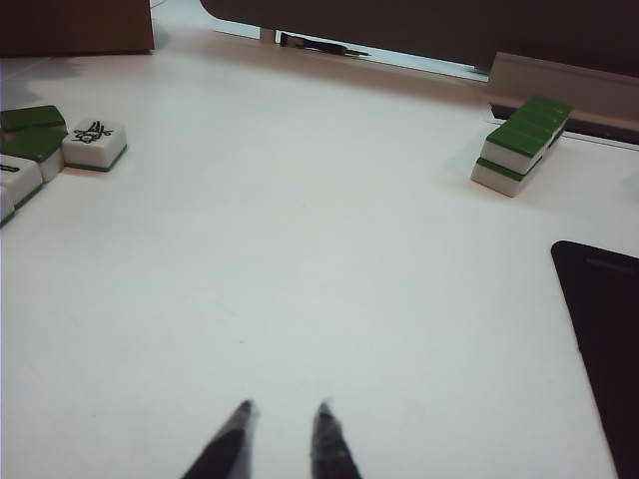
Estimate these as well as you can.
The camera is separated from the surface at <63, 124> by 36.5 cm.
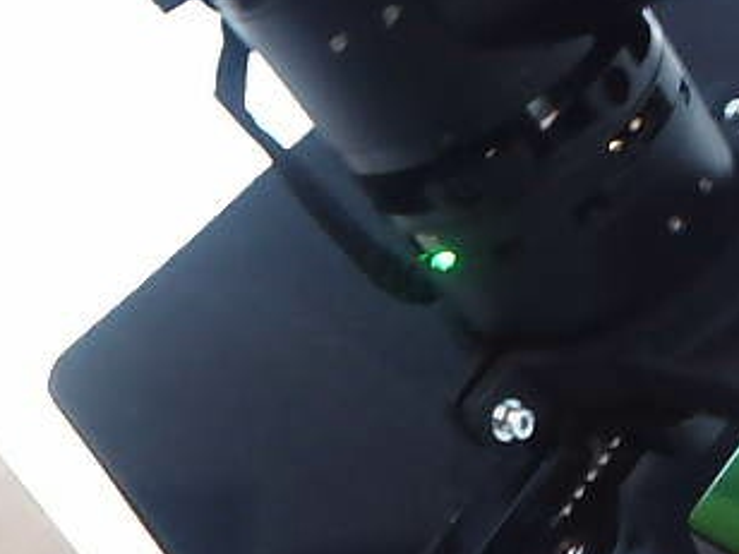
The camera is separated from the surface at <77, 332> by 42.8 cm.
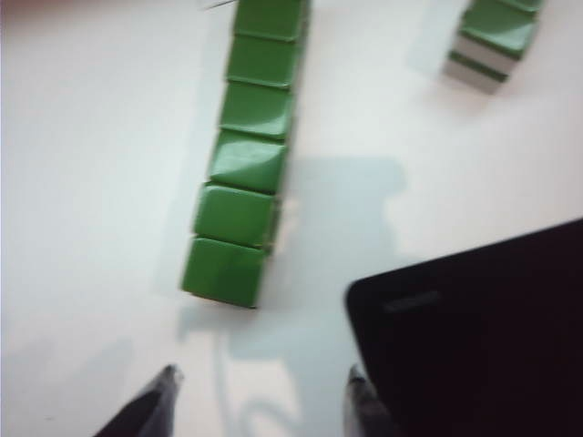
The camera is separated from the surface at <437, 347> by 26.1 cm.
